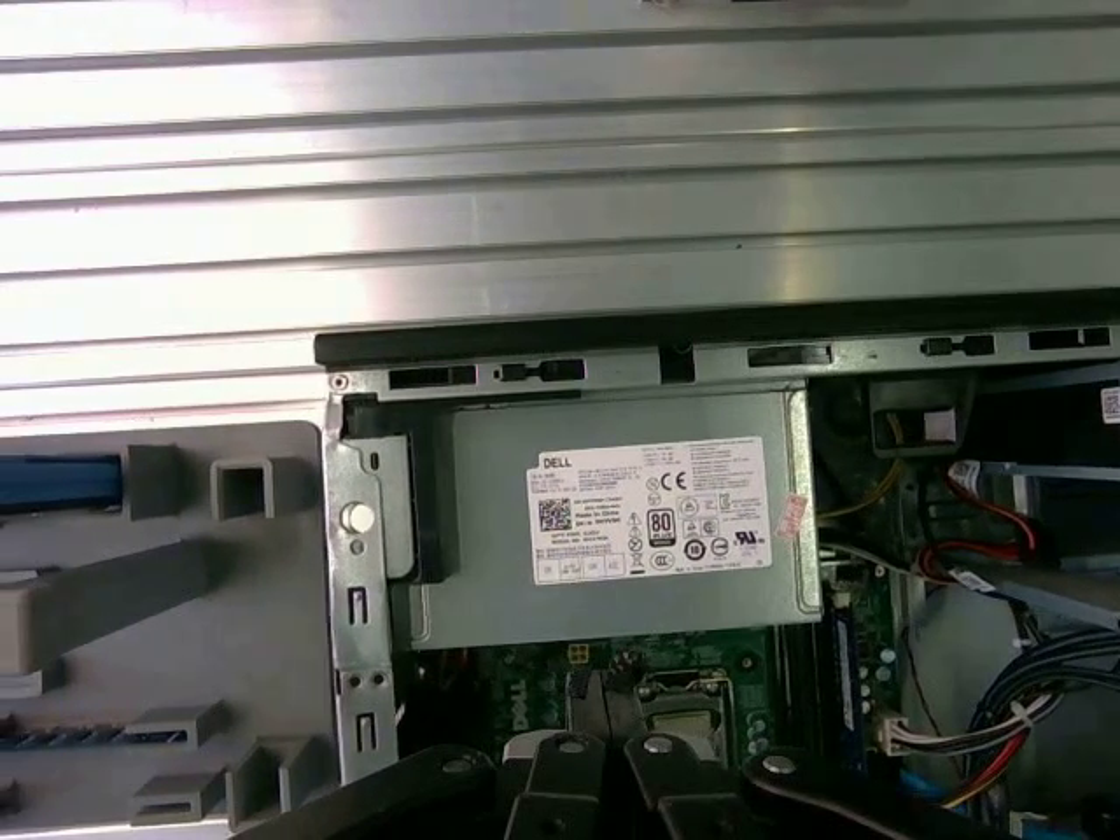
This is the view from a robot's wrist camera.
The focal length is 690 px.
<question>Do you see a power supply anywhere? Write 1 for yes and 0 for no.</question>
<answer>1</answer>
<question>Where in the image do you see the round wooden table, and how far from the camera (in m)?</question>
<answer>not in this picture</answer>
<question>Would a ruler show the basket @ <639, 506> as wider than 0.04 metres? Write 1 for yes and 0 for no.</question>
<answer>no basket in this image</answer>
